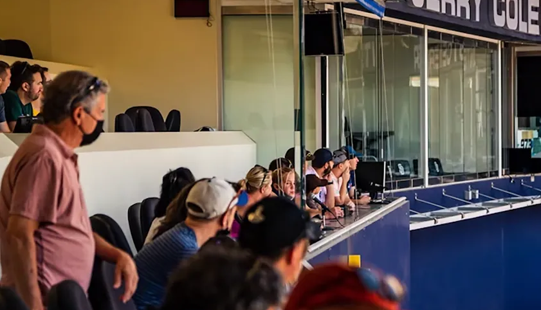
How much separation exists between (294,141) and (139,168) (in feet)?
4.48

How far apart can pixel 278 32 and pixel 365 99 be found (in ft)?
6.14

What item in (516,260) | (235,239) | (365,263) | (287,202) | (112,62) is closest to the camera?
(287,202)

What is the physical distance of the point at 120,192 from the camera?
321 inches

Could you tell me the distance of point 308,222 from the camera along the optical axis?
4160 millimetres

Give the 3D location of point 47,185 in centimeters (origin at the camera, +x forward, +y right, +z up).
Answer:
(417, -56, -8)

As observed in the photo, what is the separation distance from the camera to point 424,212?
16.6 m

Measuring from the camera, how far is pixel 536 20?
19249 millimetres

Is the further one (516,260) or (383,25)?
(516,260)

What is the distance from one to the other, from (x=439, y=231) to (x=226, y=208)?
488 inches

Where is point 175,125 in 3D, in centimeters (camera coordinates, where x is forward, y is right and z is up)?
(1379, -79, 24)

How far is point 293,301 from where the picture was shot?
98.4 inches

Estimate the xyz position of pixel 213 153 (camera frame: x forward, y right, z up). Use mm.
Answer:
(11123, -384, 11)

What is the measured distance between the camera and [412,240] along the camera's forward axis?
16.1m

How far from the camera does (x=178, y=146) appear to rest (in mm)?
9919

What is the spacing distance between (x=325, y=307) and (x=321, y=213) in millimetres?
6780

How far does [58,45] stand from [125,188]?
23.8 feet

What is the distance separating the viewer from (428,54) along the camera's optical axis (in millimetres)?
17142

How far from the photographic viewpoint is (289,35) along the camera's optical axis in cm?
1259

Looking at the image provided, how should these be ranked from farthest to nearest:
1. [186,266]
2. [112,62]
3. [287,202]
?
1. [112,62]
2. [287,202]
3. [186,266]

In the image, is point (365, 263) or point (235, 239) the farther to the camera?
point (365, 263)

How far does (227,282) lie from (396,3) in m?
11.1

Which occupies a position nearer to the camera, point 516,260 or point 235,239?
point 235,239
